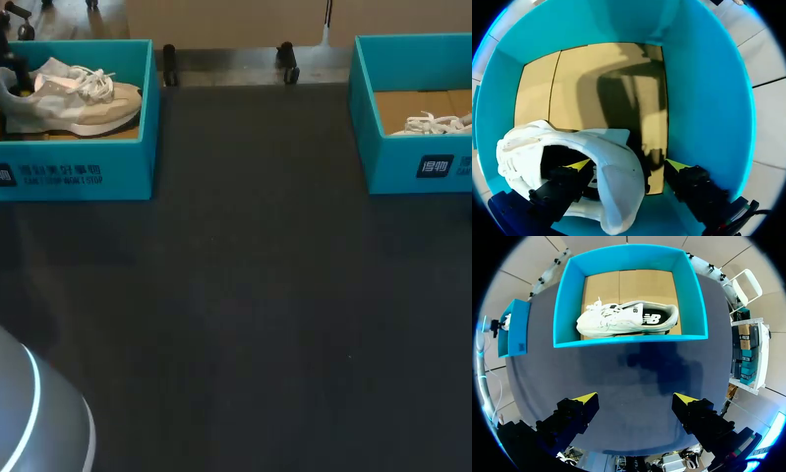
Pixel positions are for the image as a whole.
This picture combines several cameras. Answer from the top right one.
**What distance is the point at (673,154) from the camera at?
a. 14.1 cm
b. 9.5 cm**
a.

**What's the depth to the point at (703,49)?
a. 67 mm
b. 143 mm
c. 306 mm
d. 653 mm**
a.

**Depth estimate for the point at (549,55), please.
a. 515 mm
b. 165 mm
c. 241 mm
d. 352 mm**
b.

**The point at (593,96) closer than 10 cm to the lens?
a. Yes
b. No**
b.

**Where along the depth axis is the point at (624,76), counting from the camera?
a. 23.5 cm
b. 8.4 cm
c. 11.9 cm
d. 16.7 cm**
d.

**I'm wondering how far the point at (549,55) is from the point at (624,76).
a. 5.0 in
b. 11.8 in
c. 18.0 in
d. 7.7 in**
d.

